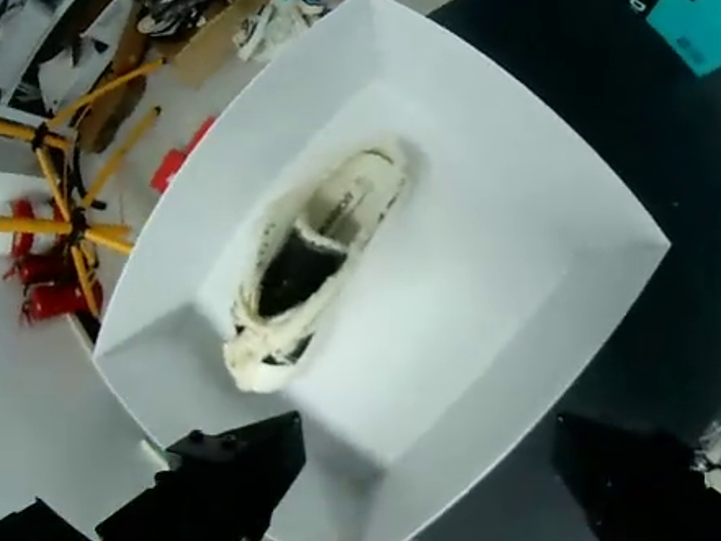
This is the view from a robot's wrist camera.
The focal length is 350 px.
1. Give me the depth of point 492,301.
Its depth is about 0.32 m.
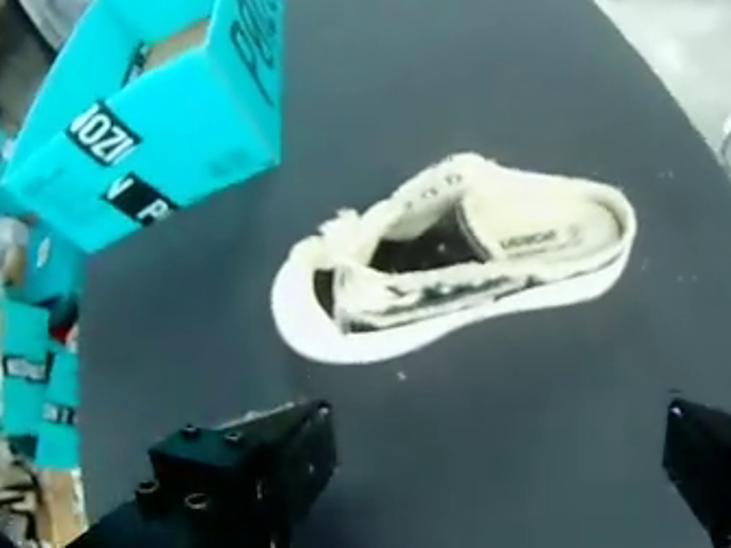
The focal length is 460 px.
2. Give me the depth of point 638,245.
Its depth is about 0.31 m.
